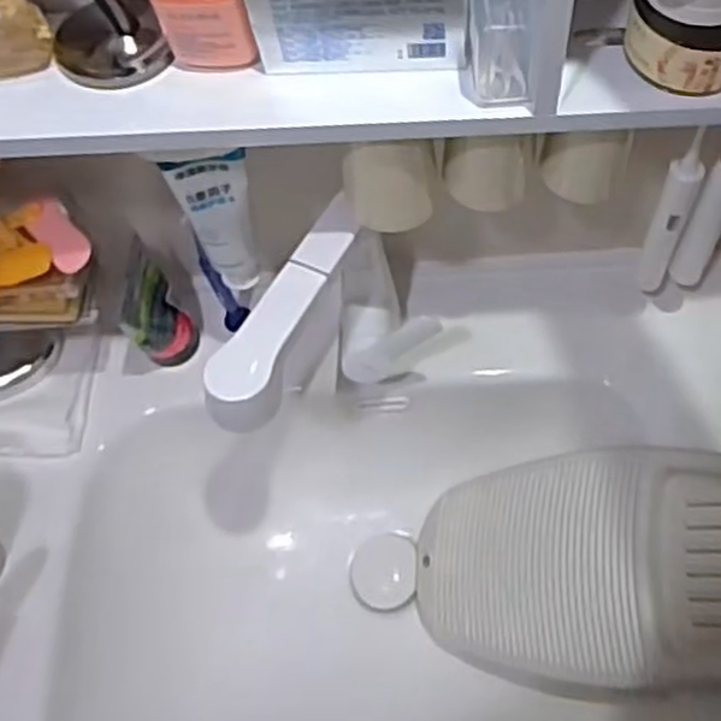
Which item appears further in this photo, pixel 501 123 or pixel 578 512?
pixel 578 512

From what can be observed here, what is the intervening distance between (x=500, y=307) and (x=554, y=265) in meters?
0.065

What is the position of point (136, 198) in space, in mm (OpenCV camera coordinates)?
(-194, -148, 775)

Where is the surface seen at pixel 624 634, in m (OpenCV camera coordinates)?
(0.204, 0.206, 0.661)

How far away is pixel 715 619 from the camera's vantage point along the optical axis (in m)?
0.623

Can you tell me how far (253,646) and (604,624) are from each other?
0.330 metres

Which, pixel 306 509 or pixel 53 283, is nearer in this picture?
pixel 53 283

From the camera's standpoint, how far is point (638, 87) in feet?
1.521

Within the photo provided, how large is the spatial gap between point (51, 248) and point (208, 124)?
194 millimetres

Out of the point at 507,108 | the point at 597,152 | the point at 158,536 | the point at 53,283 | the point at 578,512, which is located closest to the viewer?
the point at 507,108

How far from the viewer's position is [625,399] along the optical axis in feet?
2.450

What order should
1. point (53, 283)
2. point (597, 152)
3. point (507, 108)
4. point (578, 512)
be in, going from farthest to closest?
1. point (578, 512)
2. point (53, 283)
3. point (597, 152)
4. point (507, 108)

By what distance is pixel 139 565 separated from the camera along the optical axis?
0.825 m

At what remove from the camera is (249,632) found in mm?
845

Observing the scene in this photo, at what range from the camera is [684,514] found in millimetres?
654

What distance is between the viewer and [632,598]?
2.170ft

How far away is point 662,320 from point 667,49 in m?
0.385

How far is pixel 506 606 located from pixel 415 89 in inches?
18.20

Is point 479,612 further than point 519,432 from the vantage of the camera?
No

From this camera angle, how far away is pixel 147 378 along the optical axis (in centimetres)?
81.7

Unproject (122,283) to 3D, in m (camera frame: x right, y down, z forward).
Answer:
(-0.181, -0.065, 0.696)

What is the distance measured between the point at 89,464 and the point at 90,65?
37.6 centimetres

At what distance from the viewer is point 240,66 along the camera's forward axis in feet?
1.589
